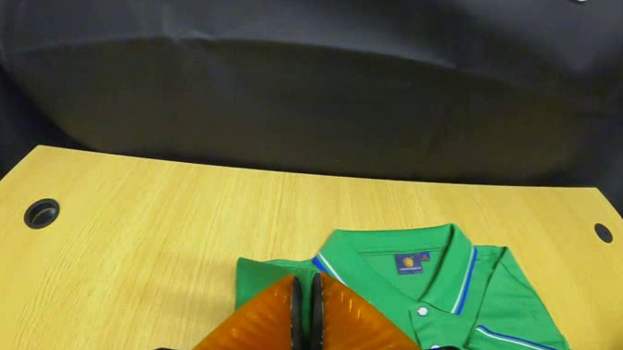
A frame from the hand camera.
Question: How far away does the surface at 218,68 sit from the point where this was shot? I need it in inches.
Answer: approximately 10.5 in

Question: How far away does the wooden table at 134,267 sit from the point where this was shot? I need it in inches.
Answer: approximately 8.5 in

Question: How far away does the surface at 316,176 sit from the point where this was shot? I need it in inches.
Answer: approximately 14.1 in

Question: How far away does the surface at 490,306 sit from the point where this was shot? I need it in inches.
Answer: approximately 7.9 in

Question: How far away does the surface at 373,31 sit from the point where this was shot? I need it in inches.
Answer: approximately 9.4 in

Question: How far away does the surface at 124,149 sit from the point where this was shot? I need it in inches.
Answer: approximately 13.4 in

